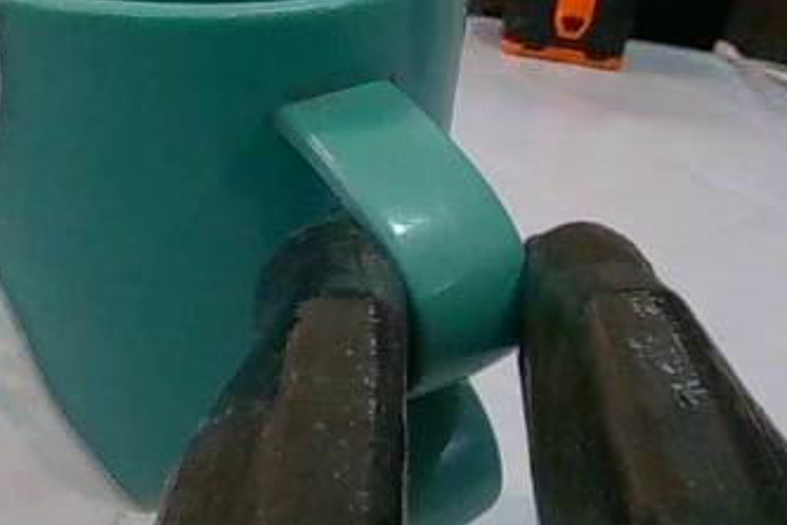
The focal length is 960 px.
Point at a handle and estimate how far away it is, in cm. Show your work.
Pixel: (379, 152)
Endpoints: (352, 89), (490, 361)
Apparent span = sqrt((490 - 352)^2 + (361 - 89)^2) = 305 px
Real span ≈ 3.4 cm
Depth = focal length * real span / apparent span = 960 * 3.4 / 305 = 10.7 cm
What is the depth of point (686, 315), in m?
0.08
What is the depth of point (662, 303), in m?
0.08
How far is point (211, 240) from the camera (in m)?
0.11
